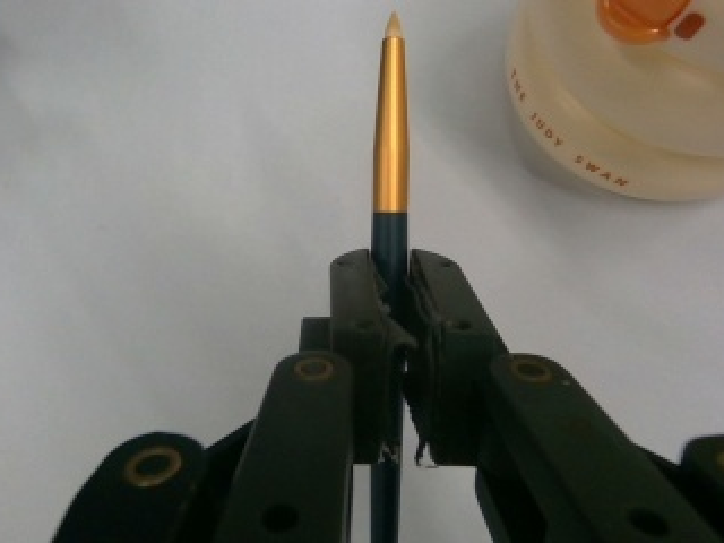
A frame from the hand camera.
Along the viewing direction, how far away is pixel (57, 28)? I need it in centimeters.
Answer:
around 21.4 cm
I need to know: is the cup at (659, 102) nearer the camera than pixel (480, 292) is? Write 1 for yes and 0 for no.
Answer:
1
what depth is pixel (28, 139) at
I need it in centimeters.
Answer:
around 20.3 cm
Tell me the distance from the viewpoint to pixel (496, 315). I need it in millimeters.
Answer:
around 171 mm
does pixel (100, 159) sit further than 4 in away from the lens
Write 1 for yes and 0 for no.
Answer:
1
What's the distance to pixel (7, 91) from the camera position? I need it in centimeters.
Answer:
around 20.9 cm
